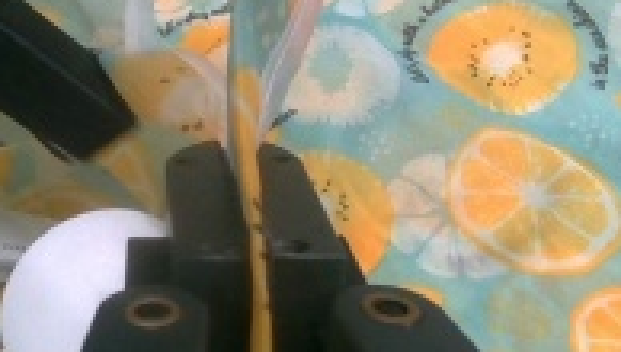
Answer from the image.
I'd like the distance from the camera to point 539,107. Roughly is fine.
Answer:
Close to 0.25 m.
What depth would a depth sensor at the camera report for point 8,238? Roughly is fine.
Answer:
It's roughly 0.21 m from the lens.
Can you tell how far point 324,97 is from the camera? Roughly is fine.
Answer:
Depth: 0.25 m.
i need the depth for point 318,84
Roughly is fine.
Answer:
Point 318,84 sits about 0.25 m away.
How far into the scene is point 264,344, counting from the camera? Roughly is fine.
Answer:
Maybe 0.08 m.
Determine whether point 171,46 is positioned at a distance of less than 0.1 m from the camera.
Answer:
No
